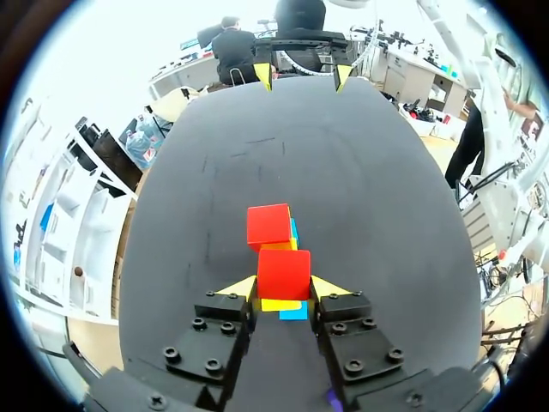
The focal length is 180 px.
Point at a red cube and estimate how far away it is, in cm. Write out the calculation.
Location: (283, 273)
Edges: (256, 274), (310, 275)
Size in pixels = sqrt((310 - 256)^2 + (275 - 274)^2) = 54 px
Physical size ≈ 3.0 cm
Depth = focal length * physical size / size in pixels = 180 * 3.0 / 54 = 10.0 cm
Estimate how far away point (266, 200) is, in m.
0.28
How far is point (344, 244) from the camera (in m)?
0.23
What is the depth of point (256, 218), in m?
0.13
